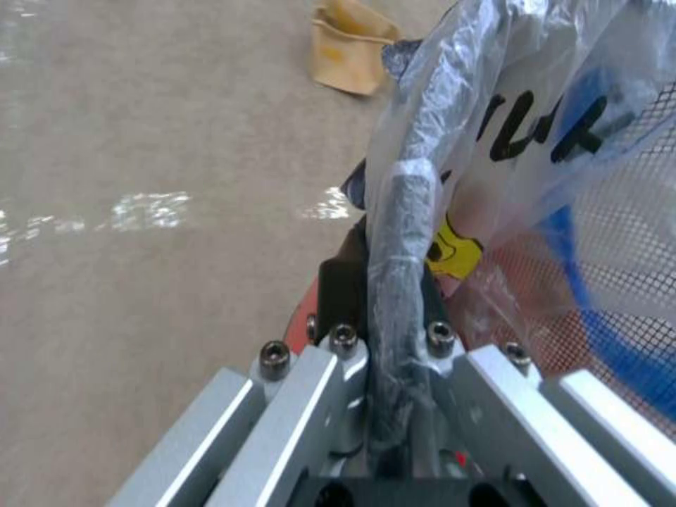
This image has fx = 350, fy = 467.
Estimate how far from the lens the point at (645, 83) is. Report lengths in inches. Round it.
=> 5
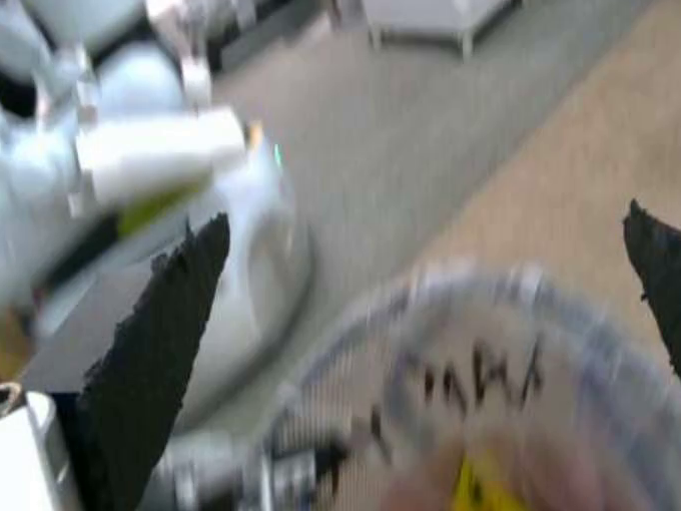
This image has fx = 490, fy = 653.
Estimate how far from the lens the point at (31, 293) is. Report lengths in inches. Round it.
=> 31
